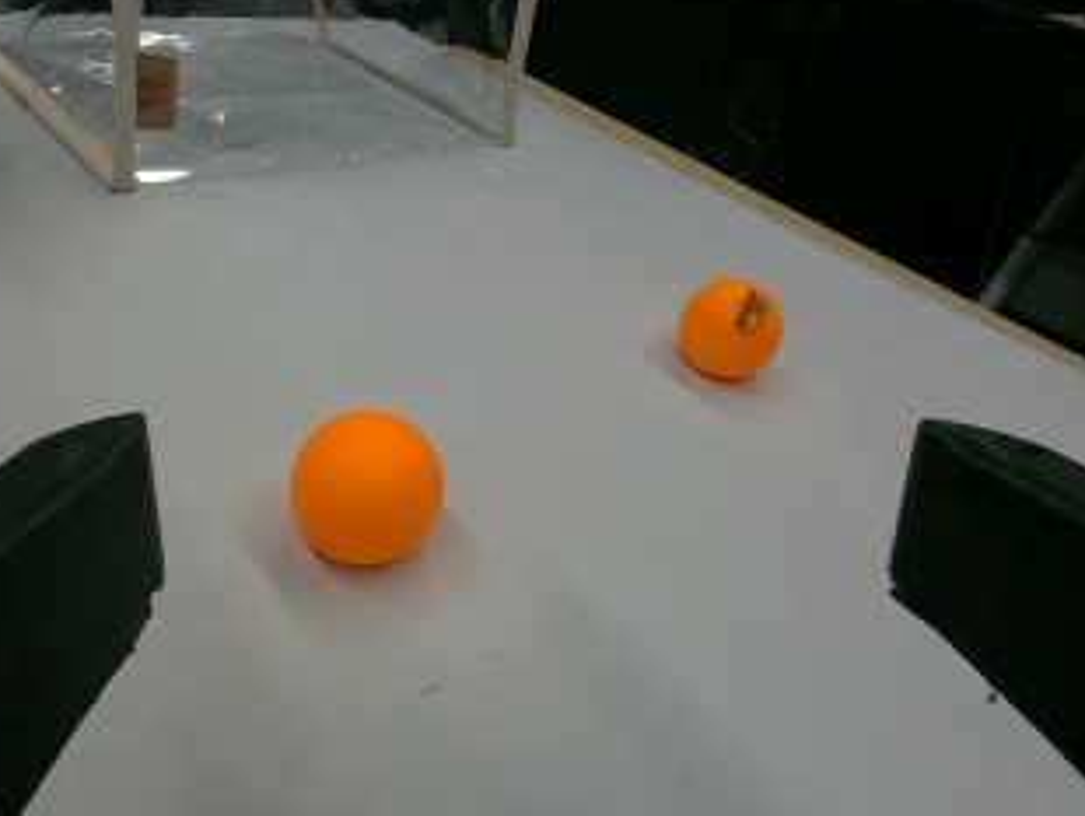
The estimated width of the orange ball at [365, 467] is 4 cm.
